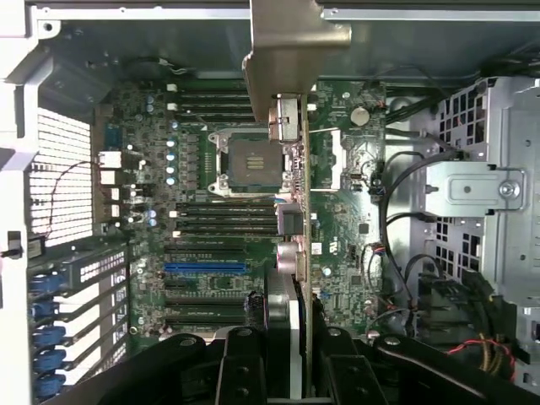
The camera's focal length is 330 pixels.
The true length of the metal bracket located at (461,189), not its pixel size, is 3 in.
